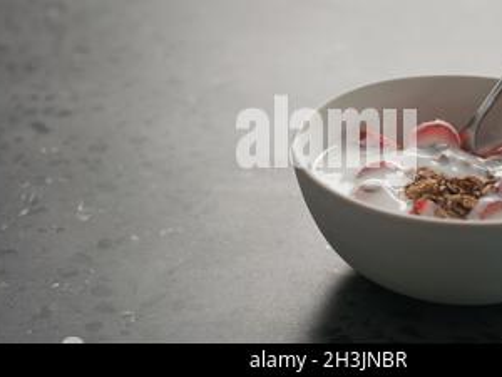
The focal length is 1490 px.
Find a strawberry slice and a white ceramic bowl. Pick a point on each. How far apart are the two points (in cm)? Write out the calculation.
Strawberry slice: at (435, 134), depth: about 74.5 cm
White ceramic bowl: at (486, 242), depth: about 62.8 cm
Offset across the image: about 4.9 cm
Depth offset = 74.5 - 62.8 = 11.7 cm
Straight-line distance = sqrt(offset across the image^2 + depth offset^2) = sqrt(4.9^2 + 11.7^2) = 12.7 cm
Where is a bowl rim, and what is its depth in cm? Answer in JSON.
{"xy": [477, 223], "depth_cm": 62.4}
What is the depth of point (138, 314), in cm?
69.0
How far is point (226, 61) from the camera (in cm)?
96.7
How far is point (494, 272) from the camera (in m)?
0.641
